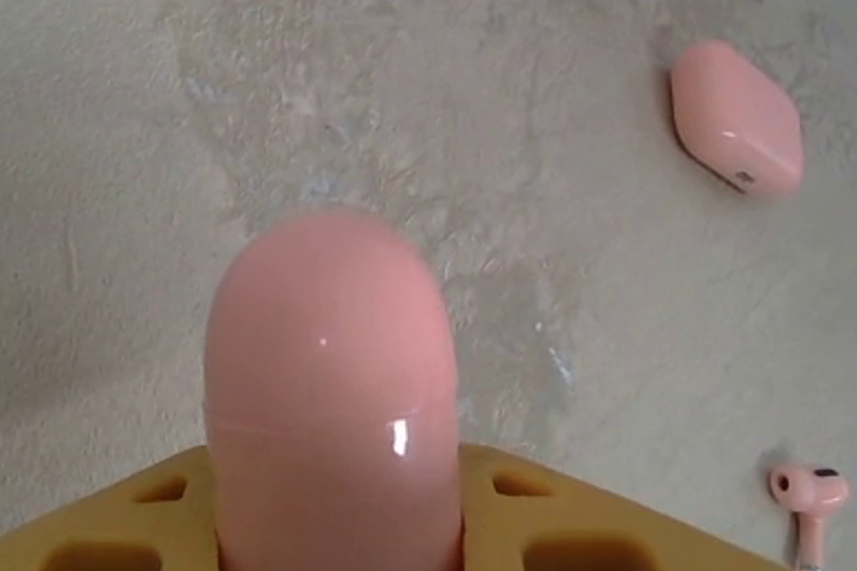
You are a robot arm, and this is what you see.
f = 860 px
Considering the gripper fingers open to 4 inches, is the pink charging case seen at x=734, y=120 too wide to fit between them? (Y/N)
N
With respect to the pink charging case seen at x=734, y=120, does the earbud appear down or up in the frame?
down
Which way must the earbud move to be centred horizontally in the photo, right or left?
left
